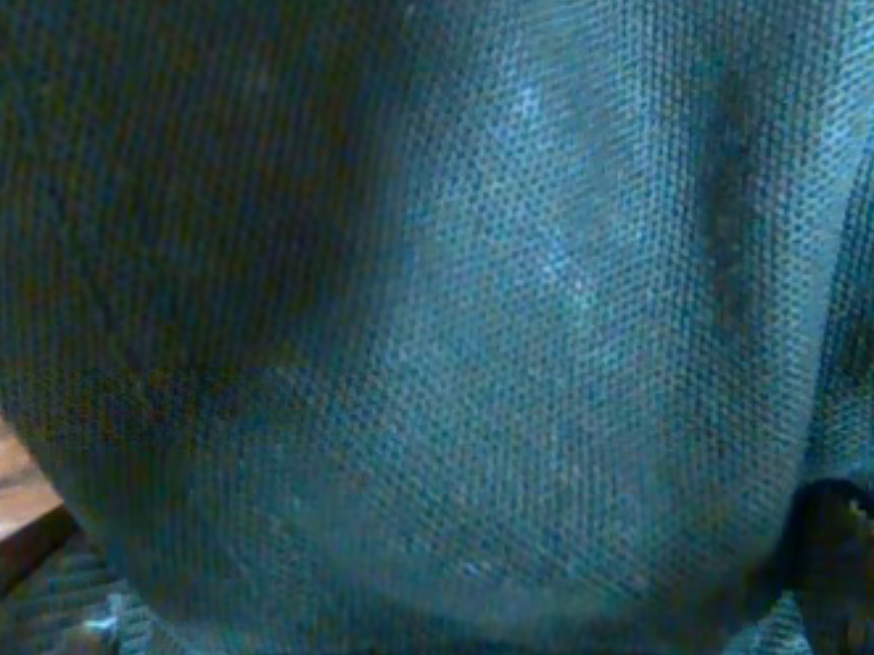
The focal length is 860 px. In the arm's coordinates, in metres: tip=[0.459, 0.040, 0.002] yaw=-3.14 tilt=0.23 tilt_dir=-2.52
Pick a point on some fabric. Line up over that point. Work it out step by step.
Fabric: at (553, 138)
Going straight down, the gripper lands at: (480, 514)
Error right in the image ≈ 0.005 m
Error up in the image ≈ 0.044 m
Image right, in the arm's axes = (cos(yaw), sin(yaw)) = (cos(-3.14), sin(-3.14)) = (-1.000, -0.002)
Image up, in the arm's axes = (-sin(yaw), cos(yaw)) = (0.002, -1.000)
Move = error right · image right + error up · image up = 0.005 · (-1.000, -0.002) + 0.044 · (0.002, -1.000) = (-0.005, -0.044) m
New position = tip + move = (0.459, 0.040) + (-0.005, -0.044) = (0.454, -0.004) m
Distance to move = √((-0.005)² + (-0.044)²) = 0.044 m
Lined up before moving (within 0.02 m)? 0.044 ≥ 0.02, so no
